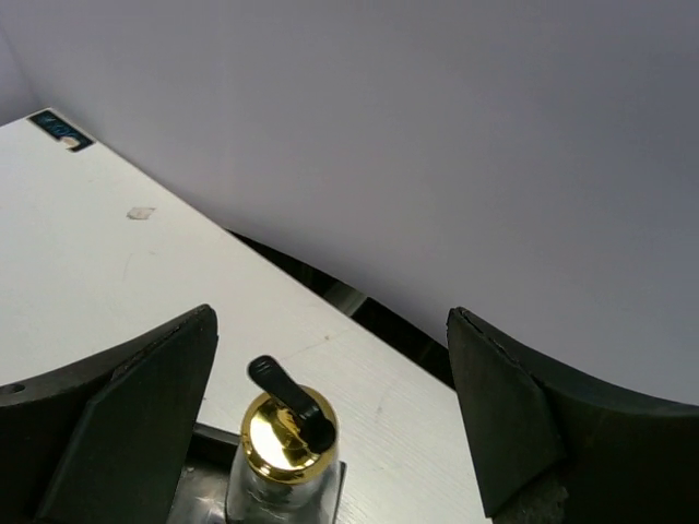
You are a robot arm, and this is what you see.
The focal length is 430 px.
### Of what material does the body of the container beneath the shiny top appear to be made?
Clear glass or plastic

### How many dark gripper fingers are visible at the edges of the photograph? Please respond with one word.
Two

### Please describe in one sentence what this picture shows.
The picture shows a robotic or hand-held gripper above a white surface, with a small container that has a gold-coloured top and a black lever positioned near the bottom of the view.

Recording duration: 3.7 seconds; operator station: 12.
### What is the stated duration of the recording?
3.7 seconds

### What's farther from the viewpoint: the spot at pixel column 286, row 439 or the point at column 113, row 314?
the point at column 113, row 314

